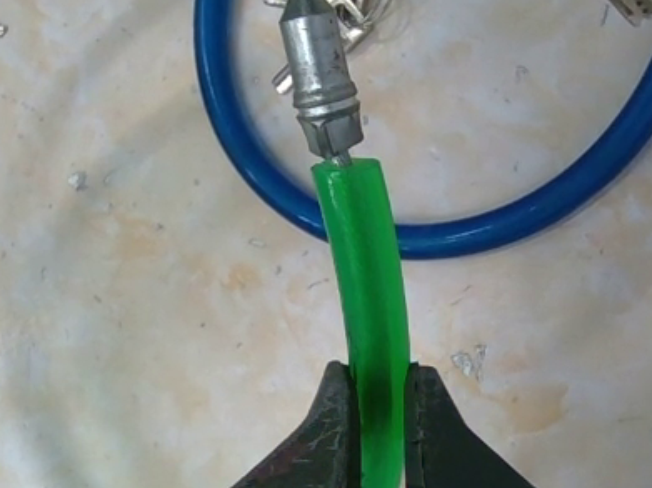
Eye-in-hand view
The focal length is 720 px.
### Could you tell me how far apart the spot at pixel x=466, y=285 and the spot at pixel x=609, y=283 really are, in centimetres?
Just about 4.5 centimetres.

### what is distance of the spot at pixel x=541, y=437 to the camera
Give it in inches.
The depth is 8.5 inches.

